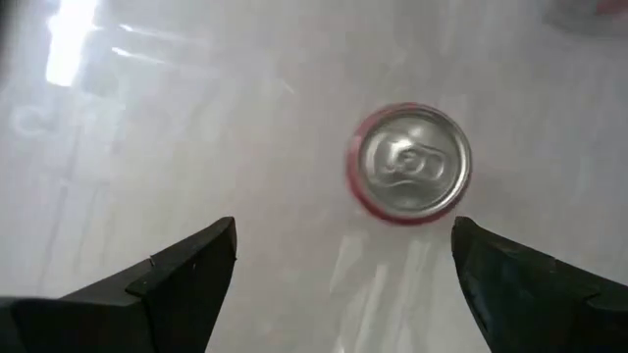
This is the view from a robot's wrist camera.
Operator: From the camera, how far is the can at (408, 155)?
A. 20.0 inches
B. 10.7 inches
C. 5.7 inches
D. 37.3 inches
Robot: B.
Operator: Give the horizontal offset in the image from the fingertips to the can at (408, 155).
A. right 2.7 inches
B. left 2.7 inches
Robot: A.
